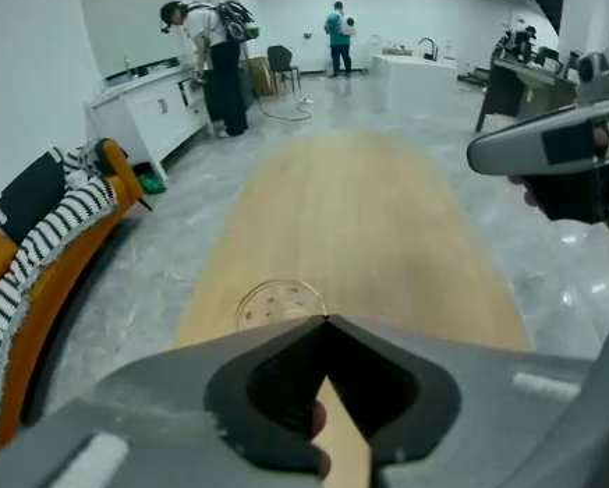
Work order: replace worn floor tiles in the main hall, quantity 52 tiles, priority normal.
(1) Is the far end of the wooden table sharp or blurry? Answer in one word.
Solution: Blurry
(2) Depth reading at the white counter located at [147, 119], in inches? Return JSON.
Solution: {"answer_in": 46.3}
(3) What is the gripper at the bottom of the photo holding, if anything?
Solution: Nothing that can be seen
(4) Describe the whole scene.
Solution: A long, light wooden table stretches away from the camera in a bright room with a shiny grey floor and white walls. An orange sofa with a striped black and white throw is on the left, and people wearing backpacks stand near white counters further back. Part of another grey device is visible on the right.
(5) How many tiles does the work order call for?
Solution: 52 tiles
